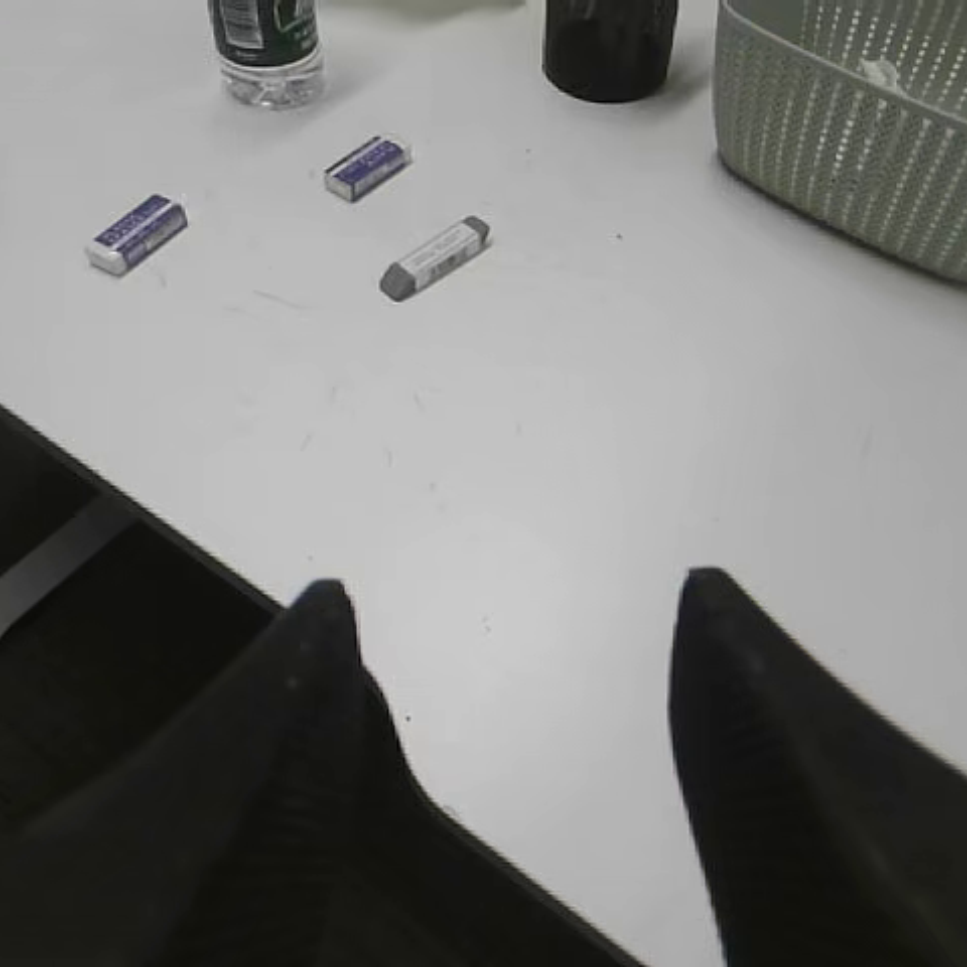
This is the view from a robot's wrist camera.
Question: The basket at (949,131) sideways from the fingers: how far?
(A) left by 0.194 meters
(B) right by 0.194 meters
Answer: (B)

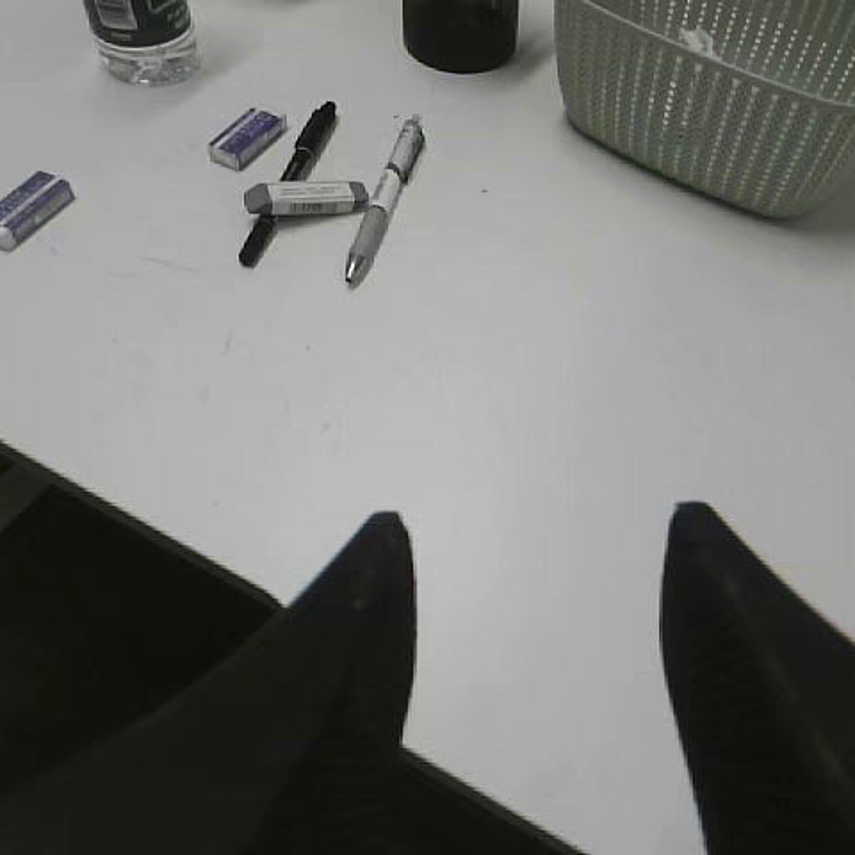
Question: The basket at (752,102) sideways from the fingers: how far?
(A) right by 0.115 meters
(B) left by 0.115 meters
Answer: (A)

